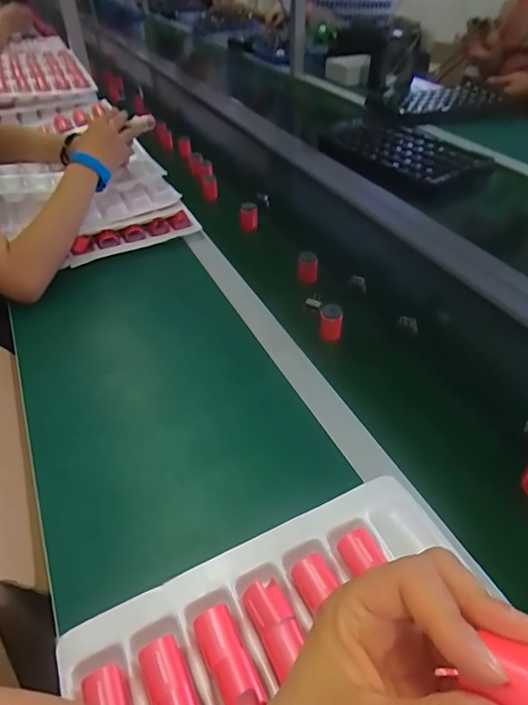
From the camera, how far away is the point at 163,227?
2.669 ft

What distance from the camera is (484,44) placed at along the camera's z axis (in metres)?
1.43

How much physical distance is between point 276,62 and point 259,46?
106 millimetres

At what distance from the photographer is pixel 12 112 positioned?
1.09m

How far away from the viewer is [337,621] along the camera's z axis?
20.4 cm

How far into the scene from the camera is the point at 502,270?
0.76m

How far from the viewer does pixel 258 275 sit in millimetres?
1003

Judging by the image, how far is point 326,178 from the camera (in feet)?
2.97

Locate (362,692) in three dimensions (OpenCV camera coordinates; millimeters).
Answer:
(39, 134, 187)

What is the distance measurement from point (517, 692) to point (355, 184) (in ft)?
2.59

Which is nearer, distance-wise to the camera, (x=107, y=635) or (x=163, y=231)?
(x=107, y=635)

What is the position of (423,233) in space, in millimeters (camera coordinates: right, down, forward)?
(263, -196, 782)

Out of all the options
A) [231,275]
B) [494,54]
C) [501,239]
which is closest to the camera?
[231,275]

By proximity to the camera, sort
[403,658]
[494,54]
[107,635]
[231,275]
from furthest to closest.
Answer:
[494,54], [231,275], [107,635], [403,658]

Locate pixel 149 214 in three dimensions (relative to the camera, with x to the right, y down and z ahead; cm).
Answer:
(-19.4, -23.3, 80.1)

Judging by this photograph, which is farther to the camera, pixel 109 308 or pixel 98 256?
pixel 98 256

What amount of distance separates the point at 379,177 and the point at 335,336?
55.8cm

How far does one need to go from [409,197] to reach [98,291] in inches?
26.44

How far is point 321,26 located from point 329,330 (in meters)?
1.47

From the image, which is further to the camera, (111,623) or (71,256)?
(71,256)

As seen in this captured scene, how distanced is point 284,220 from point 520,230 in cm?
114.6

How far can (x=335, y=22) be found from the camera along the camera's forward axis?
1629mm

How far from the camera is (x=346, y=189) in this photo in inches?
33.66
